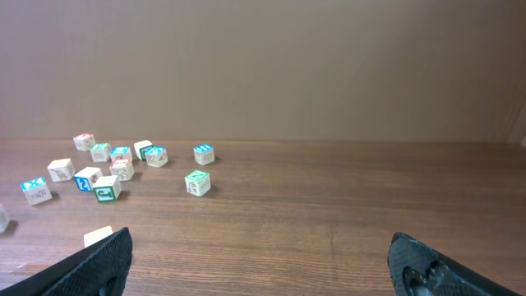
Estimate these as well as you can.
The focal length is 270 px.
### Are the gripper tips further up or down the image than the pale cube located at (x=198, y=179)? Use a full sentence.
The gripper tips are further down in the image.

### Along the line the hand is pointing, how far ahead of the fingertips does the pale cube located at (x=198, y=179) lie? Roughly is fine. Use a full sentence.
Looking down the gripper's axis, the fingertips are behind the pale cube located at (x=198, y=179) by 29 centimetres.

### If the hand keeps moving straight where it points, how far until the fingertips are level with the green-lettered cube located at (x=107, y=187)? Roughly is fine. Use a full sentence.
The green-lettered cube located at (x=107, y=187) lies ahead of the gripper tips, along the gripper axis, by 28 centimetres.

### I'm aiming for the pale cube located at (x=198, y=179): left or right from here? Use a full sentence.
The pale cube located at (x=198, y=179) lies to the gripper's left.

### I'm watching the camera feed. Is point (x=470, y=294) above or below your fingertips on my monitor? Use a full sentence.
Point (x=470, y=294) appears below the fingertips in the image.

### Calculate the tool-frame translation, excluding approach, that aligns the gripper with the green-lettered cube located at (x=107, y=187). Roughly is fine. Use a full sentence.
The sideways and vertical offset from the gripper's axis to the green-lettered cube located at (x=107, y=187) is 24 centimetres left and 16 centimetres down.

